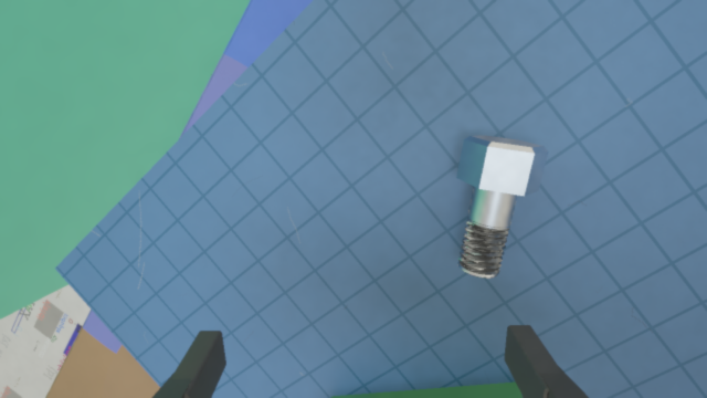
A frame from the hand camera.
(1) Relative to the hand, does the bolt fall on the left or right?
Solution: Confirmed: right.
(2) Relative to the hand, does the spot at column 679, row 395 fall on the left or right?
Solution: Confirmed: right.
(3) Relative to the hand, does the spot at column 622, row 166 fall on the left or right?
Solution: Confirmed: right.
(4) Relative to the hand, does the spot at column 699, row 297 fall on the left or right?
Solution: Confirmed: right.
(5) Would the hand remain short of the bolt following a 6 cm forward move along its axis?
Solution: no
